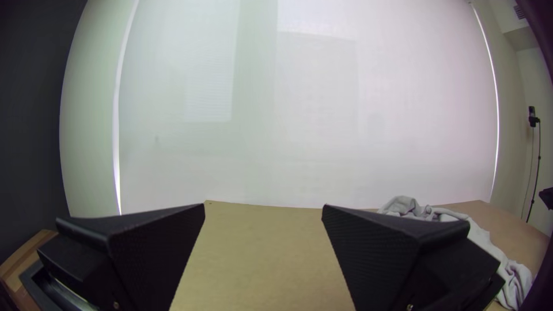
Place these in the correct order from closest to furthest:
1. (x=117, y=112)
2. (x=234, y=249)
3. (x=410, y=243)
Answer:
1. (x=410, y=243)
2. (x=234, y=249)
3. (x=117, y=112)

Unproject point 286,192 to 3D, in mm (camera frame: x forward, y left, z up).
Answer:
(573, -65, -101)

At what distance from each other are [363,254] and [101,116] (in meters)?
0.900

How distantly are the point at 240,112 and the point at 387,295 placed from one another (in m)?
0.550

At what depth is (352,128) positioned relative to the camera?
0.542 m

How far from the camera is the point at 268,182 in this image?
573mm

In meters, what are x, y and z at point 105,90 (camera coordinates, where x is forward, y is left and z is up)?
(0.580, 0.640, 0.274)

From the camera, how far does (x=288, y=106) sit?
21.49 inches

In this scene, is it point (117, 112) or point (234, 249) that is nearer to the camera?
point (234, 249)

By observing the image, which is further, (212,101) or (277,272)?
(212,101)

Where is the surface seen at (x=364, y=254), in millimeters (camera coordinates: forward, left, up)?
(65, -40, -38)

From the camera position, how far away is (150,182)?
600 mm

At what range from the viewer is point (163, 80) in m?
0.559

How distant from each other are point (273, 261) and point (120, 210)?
0.674 metres

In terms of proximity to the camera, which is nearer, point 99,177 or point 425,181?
point 425,181

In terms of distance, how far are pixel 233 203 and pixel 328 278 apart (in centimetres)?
37.5

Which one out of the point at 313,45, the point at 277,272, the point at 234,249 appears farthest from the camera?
the point at 313,45

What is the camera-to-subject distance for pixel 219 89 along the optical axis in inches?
21.73

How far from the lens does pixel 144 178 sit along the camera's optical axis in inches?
23.65

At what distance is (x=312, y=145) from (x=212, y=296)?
45.6 centimetres

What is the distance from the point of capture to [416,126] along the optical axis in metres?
0.525

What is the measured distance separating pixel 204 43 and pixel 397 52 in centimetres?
65.1

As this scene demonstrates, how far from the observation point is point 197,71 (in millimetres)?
550
